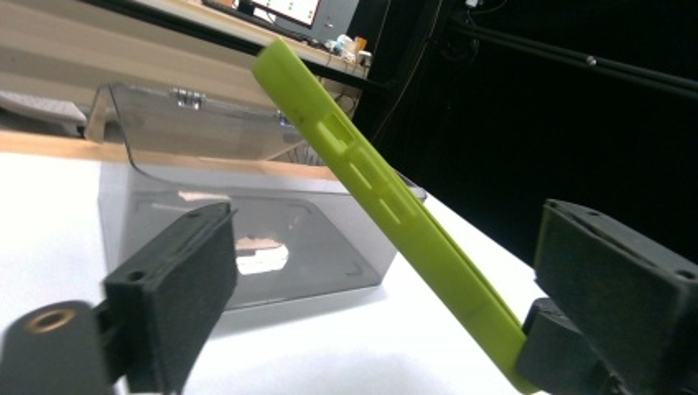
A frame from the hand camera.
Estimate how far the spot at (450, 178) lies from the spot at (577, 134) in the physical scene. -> about 19.7 inches
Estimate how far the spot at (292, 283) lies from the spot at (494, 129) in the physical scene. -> about 48.3 inches
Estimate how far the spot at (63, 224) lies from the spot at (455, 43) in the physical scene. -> about 56.5 inches
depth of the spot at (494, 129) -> about 51.4 inches
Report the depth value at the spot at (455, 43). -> about 54.9 inches
